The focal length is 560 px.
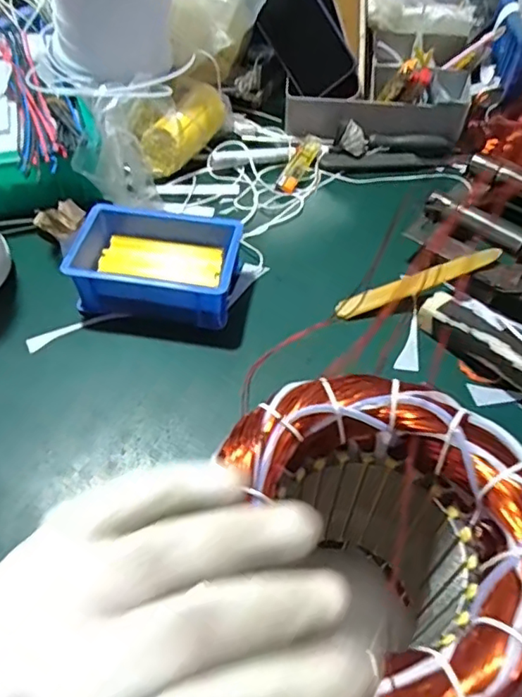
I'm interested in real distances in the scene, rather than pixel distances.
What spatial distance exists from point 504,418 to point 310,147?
0.392 meters

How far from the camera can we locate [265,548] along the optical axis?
168 millimetres

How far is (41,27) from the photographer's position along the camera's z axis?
0.673 meters

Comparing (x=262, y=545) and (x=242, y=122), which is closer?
(x=262, y=545)

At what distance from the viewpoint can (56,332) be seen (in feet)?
1.660

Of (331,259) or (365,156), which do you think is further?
(365,156)

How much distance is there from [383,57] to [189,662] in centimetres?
70.1

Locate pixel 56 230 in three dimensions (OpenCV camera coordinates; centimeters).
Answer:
(-20.5, -11.8, 56.3)

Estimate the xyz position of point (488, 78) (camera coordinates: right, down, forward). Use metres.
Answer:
(0.330, -0.391, 0.808)

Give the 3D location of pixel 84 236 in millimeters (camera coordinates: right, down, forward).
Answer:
(-160, -102, 511)

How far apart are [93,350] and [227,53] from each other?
0.417m

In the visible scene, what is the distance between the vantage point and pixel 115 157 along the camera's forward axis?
1.869 ft

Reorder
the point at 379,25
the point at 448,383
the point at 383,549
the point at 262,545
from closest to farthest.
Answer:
1. the point at 262,545
2. the point at 383,549
3. the point at 448,383
4. the point at 379,25

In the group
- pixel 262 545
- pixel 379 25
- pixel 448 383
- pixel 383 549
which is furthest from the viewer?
pixel 379 25

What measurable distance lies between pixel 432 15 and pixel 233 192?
0.320m

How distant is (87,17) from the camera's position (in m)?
0.593

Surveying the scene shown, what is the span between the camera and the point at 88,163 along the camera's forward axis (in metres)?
0.552

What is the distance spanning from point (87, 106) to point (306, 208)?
9.85 inches

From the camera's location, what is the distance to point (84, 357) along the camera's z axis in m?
0.499

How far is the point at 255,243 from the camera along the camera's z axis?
57.7 centimetres

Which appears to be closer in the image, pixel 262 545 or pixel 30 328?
pixel 262 545

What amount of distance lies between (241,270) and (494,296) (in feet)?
0.806

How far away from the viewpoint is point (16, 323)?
52.1 cm
